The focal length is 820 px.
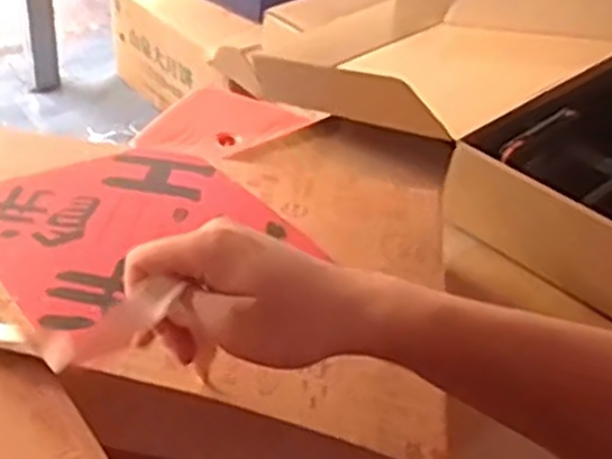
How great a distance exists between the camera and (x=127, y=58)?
2.361 meters

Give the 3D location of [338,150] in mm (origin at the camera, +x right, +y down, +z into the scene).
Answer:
(32, -88, 945)

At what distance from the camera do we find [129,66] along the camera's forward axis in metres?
2.367

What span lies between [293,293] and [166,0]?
1.885 metres

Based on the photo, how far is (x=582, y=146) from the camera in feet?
2.803

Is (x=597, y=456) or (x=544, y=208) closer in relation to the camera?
(x=597, y=456)

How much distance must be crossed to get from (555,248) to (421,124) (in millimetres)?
163

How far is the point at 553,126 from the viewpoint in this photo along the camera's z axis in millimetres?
845

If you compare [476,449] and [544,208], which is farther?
[544,208]

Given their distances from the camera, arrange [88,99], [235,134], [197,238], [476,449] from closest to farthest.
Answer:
1. [197,238]
2. [476,449]
3. [235,134]
4. [88,99]

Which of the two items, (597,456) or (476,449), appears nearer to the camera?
(597,456)

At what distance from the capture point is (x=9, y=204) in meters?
0.653

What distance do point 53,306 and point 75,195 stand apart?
0.149 metres

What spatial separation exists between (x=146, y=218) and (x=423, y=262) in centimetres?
22.5

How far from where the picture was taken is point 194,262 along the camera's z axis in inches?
16.50

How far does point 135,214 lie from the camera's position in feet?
2.177

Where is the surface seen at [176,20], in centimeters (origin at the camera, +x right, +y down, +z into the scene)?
(-34.0, -54.6, 212.0)

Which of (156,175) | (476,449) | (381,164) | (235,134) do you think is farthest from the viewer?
(235,134)

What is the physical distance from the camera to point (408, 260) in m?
0.683

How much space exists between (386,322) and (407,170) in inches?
20.25

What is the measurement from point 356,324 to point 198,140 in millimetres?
1095

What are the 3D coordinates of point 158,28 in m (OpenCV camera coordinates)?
(-0.392, -0.534, 2.148)

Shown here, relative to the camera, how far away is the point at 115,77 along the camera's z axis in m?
2.458
